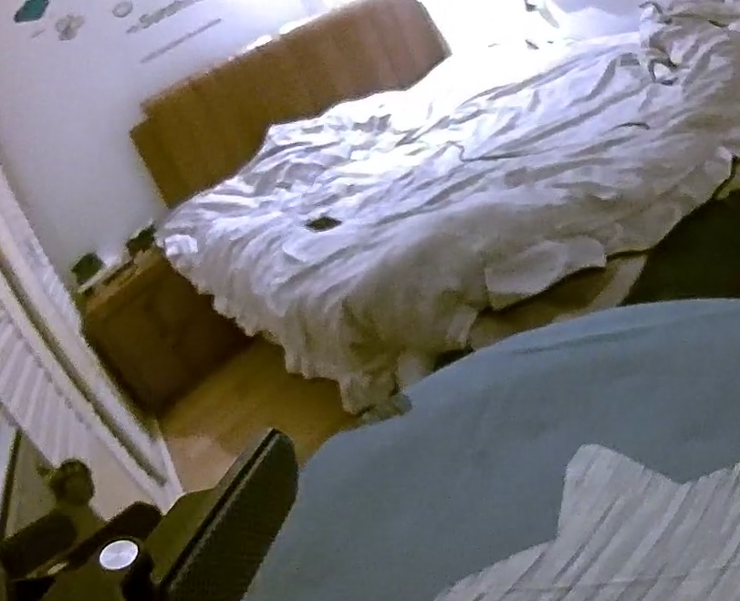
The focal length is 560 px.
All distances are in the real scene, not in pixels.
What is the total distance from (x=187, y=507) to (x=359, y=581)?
28.2cm

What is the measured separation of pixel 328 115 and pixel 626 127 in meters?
1.625

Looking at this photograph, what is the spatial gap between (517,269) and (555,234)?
78 millimetres

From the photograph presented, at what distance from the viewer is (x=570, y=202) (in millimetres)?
716

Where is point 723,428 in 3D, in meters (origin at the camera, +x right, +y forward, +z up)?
(0.205, 0.281, -0.079)

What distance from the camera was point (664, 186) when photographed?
2.431 feet

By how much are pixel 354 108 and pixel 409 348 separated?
6.341 ft

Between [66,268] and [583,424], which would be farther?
[66,268]

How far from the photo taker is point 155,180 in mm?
2324

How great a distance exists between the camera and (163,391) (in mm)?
2133

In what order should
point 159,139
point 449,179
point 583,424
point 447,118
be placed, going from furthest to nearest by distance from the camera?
point 159,139 > point 447,118 > point 449,179 > point 583,424

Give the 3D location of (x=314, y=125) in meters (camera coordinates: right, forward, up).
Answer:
(-0.264, 2.368, 0.747)

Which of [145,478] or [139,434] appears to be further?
[139,434]

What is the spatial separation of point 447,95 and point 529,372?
204.3 cm

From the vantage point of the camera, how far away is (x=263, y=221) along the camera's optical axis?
5.900 feet

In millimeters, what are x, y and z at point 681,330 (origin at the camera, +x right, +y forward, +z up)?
(222, 361, -23)

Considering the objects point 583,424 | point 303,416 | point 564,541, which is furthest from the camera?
point 303,416

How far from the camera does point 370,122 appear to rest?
90.71 inches

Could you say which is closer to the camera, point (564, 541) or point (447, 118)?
point (564, 541)

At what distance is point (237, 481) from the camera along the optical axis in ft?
0.317

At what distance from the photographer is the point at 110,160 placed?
7.435ft

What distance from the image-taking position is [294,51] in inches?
97.16

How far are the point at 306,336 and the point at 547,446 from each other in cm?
91.3
